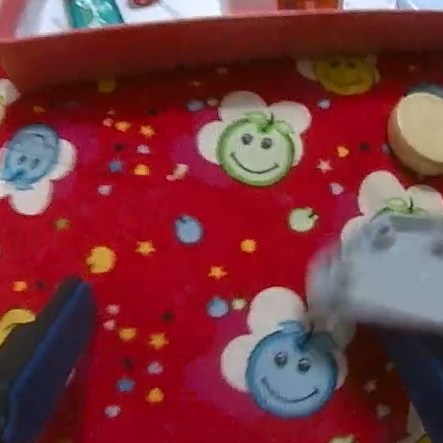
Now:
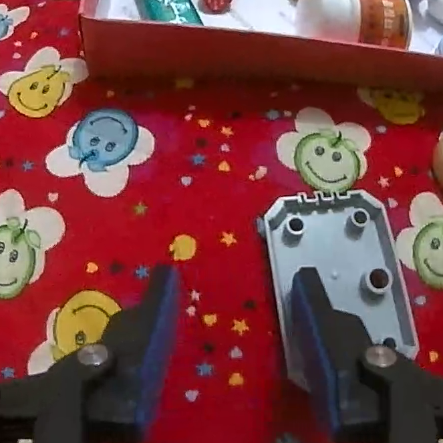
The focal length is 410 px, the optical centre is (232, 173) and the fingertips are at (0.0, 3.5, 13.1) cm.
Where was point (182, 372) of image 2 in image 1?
[102, 388]
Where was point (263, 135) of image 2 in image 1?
[184, 129]
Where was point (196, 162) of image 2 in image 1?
[115, 169]
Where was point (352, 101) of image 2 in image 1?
[289, 76]
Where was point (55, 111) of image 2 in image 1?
out of view
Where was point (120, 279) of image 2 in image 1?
[44, 295]
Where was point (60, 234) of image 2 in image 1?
out of view
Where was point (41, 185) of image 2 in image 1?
out of view
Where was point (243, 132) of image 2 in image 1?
[163, 130]
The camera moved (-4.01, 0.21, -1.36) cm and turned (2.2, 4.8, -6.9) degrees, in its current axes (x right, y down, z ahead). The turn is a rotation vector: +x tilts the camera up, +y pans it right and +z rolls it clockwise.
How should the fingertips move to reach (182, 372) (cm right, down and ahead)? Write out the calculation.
Match in image 1: (102, 388)
Lens distortion: too large to triangulate
Depth ≈ 11.4 cm
Right of the camera ≈ -1.5 cm
Down from the camera ≈ 6.1 cm
Offset = (right, down, depth) - fingertips = (-1.5, 6.1, 11.4) - (0.0, 3.5, 13.1) = (-1.5, 2.6, -1.7) cm
Is that point where the fingertips would close? no
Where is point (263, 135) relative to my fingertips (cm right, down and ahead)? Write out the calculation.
Match in image 1: (184, 129)
Lens distortion: small
With the camera's turn undone = (184, 129) rotated by (-2.2, -4.8, 6.9) degrees = (154, 137)
Disparity in x = 154 - 263 = -109 px
Pixels from centre = 154 - 232 = -78 px
Depth = (focal length × move right - pixels from centre × move ahead) / disparity = (410 × (-4.01) - (-78) × (-1.36)) / (-109) = (-1644.1 - 106.08) / (-109) = -1750.18 / (-109) = 16.1 cm
Right of the camera = (x - centre x) × depth / focal length = (263 - 232) × 16.1 / 410 = 1.2 cm
Down from the camera = (y - centre y) × depth / focal length = (135 - 173) × 16.1 / 410 = -1.5 cm
Offset = (right, down, depth) - fingertips = (1.2, -1.5, 16.1) - (0.0, 3.5, 13.1) = (1.2, -5.0, 3.0) cm
Is that point where the fingertips would close? no
